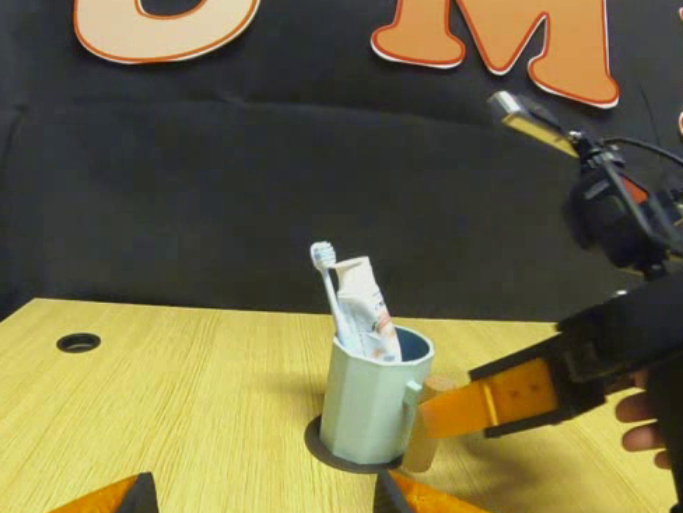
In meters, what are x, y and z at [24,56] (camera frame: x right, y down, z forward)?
(-0.441, -0.357, 0.476)

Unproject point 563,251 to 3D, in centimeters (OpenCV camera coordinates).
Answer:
(35.4, -1.7, 65.2)

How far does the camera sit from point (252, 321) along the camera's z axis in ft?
2.01

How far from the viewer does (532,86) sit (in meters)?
0.57

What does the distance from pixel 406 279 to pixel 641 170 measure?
0.48m

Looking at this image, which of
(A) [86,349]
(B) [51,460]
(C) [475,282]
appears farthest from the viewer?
(C) [475,282]

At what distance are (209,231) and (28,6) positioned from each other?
513mm

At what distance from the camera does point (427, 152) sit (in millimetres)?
595

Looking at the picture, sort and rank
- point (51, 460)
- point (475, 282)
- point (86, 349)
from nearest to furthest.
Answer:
1. point (51, 460)
2. point (86, 349)
3. point (475, 282)

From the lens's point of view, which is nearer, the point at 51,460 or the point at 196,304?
the point at 51,460

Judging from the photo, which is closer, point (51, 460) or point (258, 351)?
point (51, 460)

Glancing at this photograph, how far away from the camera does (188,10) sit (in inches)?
19.14

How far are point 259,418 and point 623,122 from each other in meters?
0.73

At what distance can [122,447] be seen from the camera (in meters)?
0.32

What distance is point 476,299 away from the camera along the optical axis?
65.2 cm

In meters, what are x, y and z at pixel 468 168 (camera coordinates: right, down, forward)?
(0.181, -0.141, 0.607)

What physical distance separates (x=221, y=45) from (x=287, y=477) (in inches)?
22.07

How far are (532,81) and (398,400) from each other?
54.2cm

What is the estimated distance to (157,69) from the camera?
510 millimetres

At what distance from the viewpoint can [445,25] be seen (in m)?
0.53

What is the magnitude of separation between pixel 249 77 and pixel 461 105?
11.15 inches

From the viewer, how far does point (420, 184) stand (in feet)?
1.99

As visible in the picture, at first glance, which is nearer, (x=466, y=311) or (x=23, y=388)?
(x=23, y=388)
